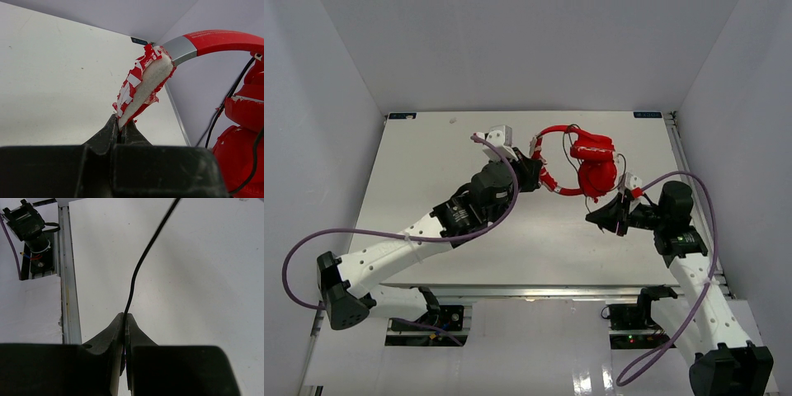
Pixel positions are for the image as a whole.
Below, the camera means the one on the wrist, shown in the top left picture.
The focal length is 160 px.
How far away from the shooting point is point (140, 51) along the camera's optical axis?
0.777 meters

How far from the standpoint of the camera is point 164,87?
0.764m

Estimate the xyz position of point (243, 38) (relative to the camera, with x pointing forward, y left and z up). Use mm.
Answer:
(96, -68, 37)

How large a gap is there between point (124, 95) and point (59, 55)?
49.7 cm

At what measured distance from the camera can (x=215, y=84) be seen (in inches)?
25.44

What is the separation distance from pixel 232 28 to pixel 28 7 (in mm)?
725

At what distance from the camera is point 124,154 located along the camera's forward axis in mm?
36

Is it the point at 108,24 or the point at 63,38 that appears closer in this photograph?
the point at 63,38

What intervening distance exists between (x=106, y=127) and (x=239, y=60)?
64.3 cm

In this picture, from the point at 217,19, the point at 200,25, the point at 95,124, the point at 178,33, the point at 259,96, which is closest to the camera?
the point at 259,96

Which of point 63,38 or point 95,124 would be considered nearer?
point 95,124

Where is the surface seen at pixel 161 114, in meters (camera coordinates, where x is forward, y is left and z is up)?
(0.670, -0.135, -0.059)

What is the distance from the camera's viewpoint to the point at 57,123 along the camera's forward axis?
43.6cm

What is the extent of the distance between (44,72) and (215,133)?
659 millimetres

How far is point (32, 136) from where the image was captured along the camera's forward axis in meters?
0.392

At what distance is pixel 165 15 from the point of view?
729mm

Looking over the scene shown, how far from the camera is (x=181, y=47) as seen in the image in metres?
0.094
